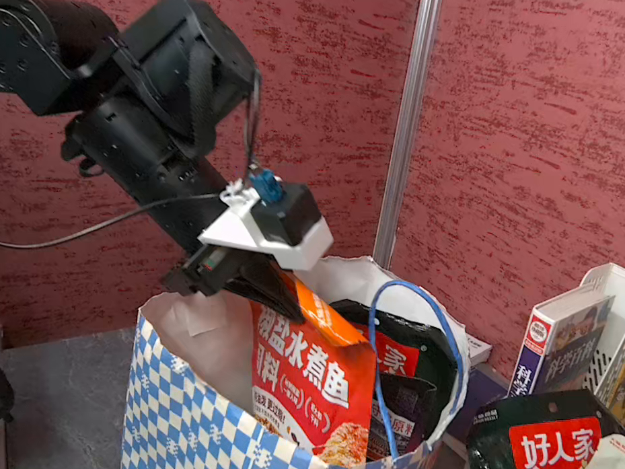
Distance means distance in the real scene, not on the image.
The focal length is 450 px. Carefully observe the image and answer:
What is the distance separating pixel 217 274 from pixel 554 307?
410mm

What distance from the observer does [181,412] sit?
34.4 centimetres

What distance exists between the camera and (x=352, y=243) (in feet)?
3.542

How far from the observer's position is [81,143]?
35.0cm

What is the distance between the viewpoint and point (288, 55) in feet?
2.783

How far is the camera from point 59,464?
0.587m

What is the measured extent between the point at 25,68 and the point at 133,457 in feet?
0.911

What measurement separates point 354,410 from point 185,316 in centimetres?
17.3

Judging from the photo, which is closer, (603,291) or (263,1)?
(603,291)

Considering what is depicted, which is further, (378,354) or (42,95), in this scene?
(378,354)

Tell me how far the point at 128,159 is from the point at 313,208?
13.3 centimetres

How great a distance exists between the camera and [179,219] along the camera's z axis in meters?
0.353

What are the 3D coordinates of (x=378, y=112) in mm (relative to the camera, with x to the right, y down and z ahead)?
(150, -247, 980)

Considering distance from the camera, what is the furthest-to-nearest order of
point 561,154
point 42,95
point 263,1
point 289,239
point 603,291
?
point 263,1 > point 561,154 > point 603,291 > point 42,95 > point 289,239

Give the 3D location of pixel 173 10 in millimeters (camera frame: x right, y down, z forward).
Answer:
(-84, -133, 319)

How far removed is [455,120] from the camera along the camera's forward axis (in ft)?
2.947

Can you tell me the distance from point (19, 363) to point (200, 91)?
0.596 metres

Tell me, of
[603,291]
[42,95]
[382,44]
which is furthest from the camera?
[382,44]

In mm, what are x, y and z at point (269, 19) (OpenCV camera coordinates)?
(-63, -339, 812)

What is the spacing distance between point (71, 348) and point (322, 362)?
0.536 metres

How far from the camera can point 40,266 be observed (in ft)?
2.638

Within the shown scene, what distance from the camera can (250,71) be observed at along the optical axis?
337mm

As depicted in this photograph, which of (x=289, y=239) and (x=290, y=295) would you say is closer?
(x=289, y=239)
